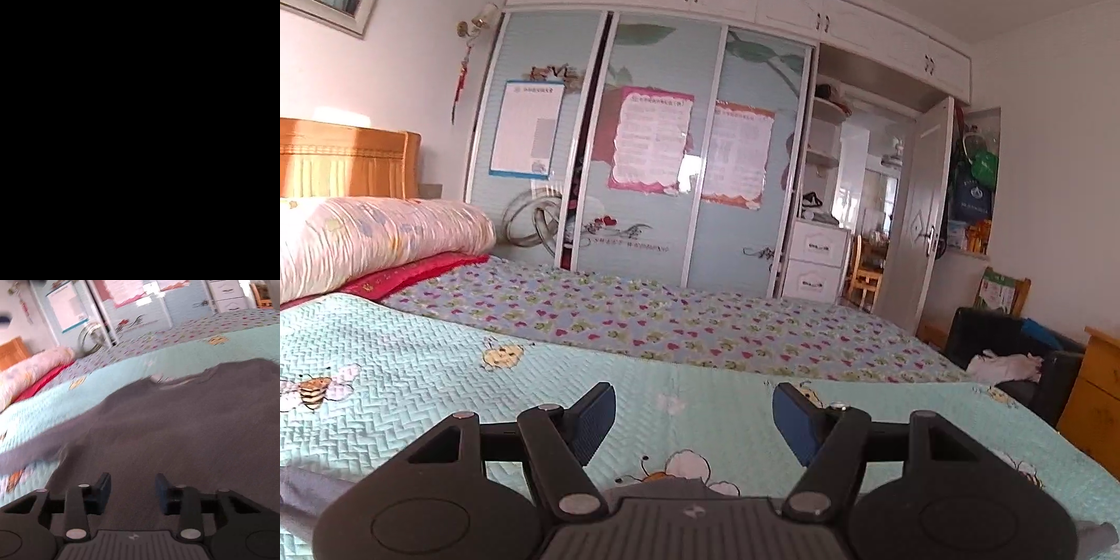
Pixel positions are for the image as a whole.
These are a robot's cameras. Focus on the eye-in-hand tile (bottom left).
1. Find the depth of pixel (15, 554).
3.8 centimeters
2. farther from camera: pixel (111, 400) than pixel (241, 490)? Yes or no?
yes
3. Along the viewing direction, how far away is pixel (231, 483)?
15.1 centimeters
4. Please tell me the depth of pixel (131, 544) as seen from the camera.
5.1 centimeters
